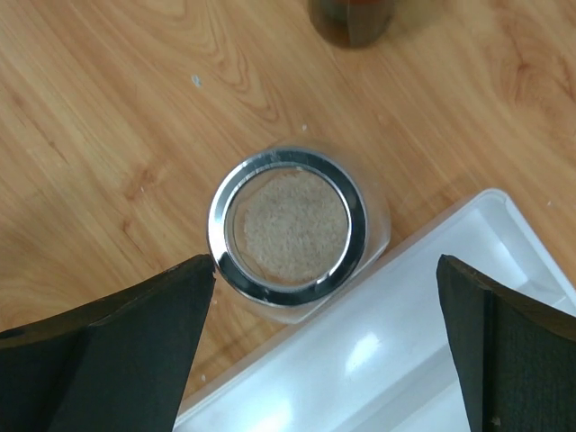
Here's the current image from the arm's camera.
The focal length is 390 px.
Check whether the jar at [349, 22] sits less than 67 mm away from the jaw tips. Answer yes or no.

No.

Does the white tray at [355, 373] lie left or right of the jaws?

right

Give me the depth of the white tray at [355, 373]. (Unit: mm)

259

